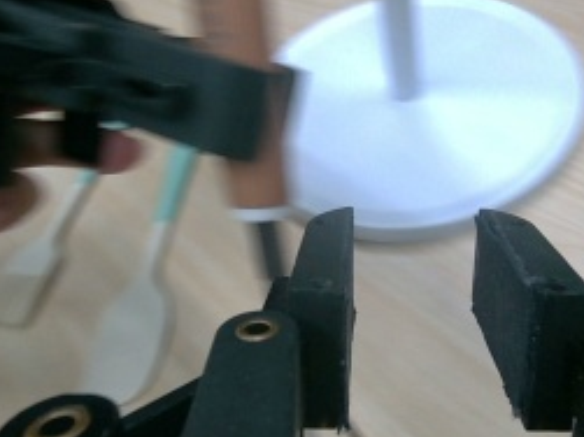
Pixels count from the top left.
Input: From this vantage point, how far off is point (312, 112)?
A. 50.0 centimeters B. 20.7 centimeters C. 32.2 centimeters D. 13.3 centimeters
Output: C
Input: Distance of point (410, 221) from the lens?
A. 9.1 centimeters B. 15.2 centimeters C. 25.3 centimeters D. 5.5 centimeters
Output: C
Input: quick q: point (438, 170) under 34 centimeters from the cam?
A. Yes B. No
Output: A
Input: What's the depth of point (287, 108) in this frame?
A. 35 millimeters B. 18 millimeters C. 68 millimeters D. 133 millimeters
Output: D
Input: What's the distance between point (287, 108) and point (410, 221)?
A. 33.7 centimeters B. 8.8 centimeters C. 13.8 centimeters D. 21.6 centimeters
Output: C
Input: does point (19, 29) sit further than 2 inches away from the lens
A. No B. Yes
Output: B
